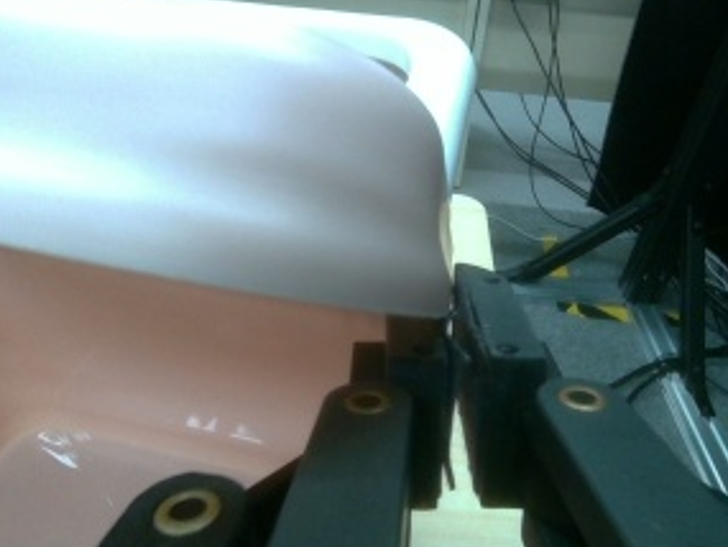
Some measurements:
point [660, 157] distance from viewpoint: 1.22 meters
point [302, 277] distance from viewpoint: 0.07 meters
point [374, 458] distance from viewpoint: 0.06 meters
point [210, 169] distance from viewpoint: 0.07 meters
point [611, 261] distance from viewpoint: 1.39 meters
point [537, 118] distance from viewpoint: 1.74 meters
point [537, 118] ↔ point [108, 238] distance: 1.83 meters
